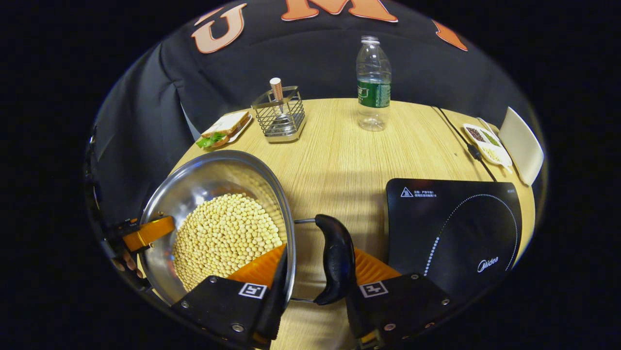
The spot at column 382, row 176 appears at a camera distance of 22 centimetres.
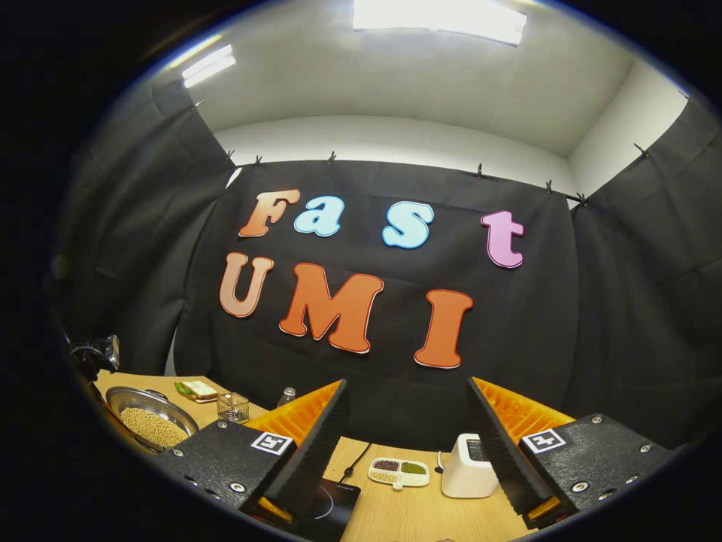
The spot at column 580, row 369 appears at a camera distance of 53 centimetres.
